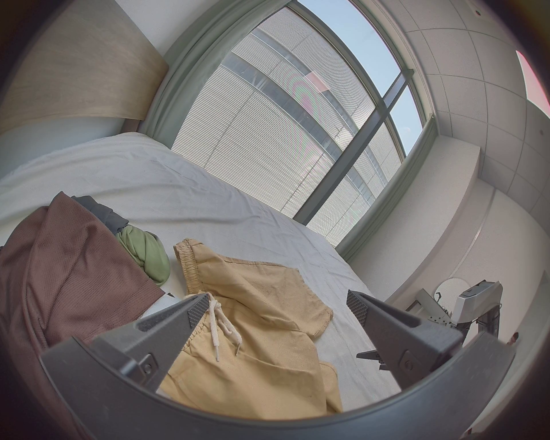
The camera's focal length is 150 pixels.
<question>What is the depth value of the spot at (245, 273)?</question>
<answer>~386 mm</answer>
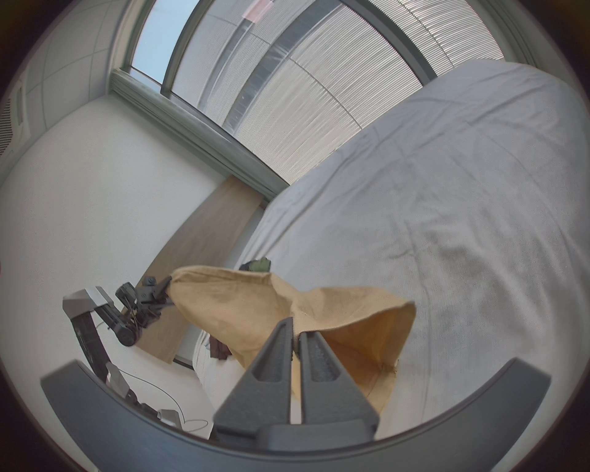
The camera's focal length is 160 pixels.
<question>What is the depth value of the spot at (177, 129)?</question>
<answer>~1069 mm</answer>
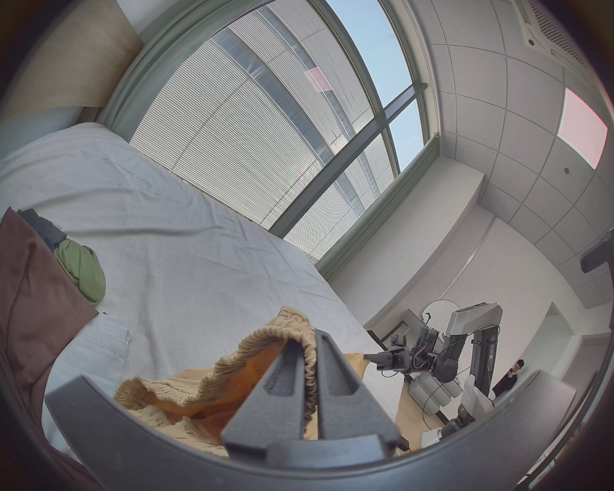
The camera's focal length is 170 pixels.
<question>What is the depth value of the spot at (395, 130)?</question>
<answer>~1580 mm</answer>
